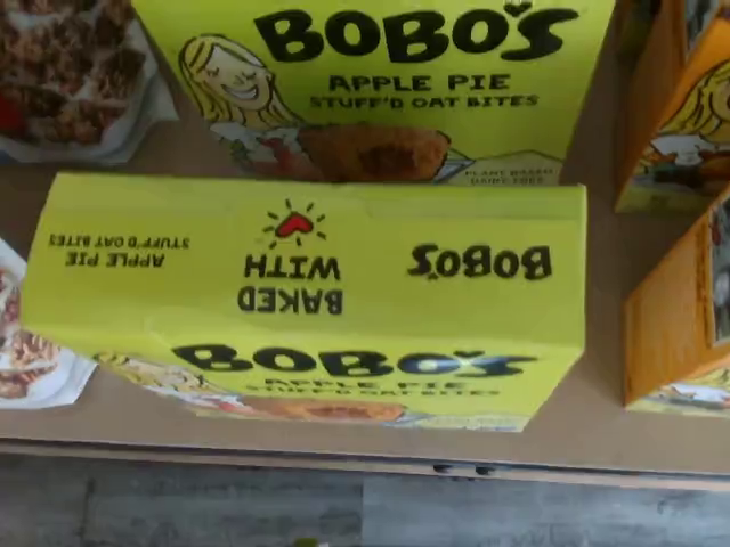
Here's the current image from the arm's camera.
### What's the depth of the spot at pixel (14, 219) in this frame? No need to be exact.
Approx. 37 cm

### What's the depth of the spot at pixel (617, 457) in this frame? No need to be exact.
Approx. 31 cm

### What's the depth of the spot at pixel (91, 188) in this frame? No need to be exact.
Approx. 20 cm

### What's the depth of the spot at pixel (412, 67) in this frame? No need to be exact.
Approx. 24 cm

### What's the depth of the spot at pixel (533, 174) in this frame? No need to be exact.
Approx. 31 cm

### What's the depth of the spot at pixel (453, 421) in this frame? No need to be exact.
Approx. 29 cm

